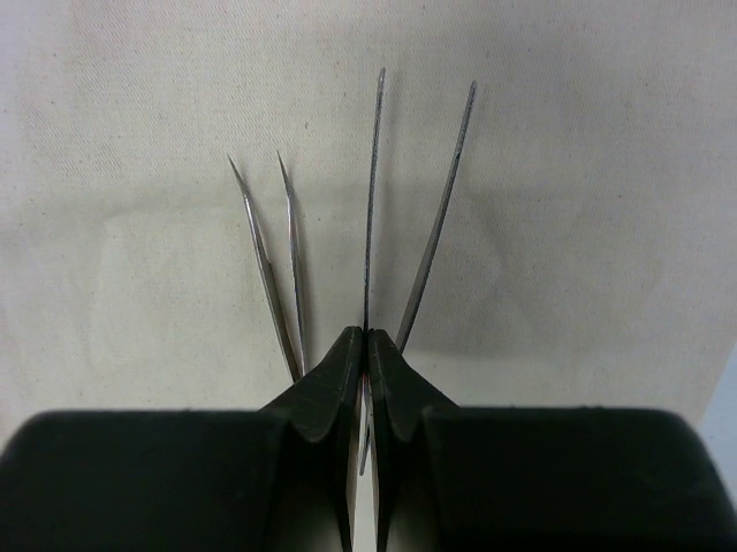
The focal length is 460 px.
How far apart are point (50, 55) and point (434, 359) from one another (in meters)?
0.150

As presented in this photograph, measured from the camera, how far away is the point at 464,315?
0.514ft

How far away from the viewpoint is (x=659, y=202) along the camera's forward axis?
0.454ft

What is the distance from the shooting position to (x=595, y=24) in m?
0.119

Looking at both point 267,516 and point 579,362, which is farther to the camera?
point 579,362

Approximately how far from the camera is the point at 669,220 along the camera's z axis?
0.141 m

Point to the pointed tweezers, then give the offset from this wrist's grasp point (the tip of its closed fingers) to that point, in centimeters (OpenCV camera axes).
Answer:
(267, 270), offset (-2.9, -2.0, -0.1)

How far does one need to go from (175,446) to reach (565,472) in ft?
0.090

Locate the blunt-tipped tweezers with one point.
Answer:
(371, 207)

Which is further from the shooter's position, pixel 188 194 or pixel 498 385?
pixel 498 385

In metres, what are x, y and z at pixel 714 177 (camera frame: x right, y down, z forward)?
(0.105, -0.029, 0.135)

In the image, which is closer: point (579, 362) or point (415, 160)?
point (415, 160)

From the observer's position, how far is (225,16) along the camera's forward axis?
11.9 cm

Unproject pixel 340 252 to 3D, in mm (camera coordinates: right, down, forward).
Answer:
(-8, -7, 147)

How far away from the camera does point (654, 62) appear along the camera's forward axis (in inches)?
4.81

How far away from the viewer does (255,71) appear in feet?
0.410

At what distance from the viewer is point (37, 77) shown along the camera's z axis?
4.96 inches

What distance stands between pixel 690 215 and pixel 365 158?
0.103 m

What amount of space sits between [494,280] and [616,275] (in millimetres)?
40
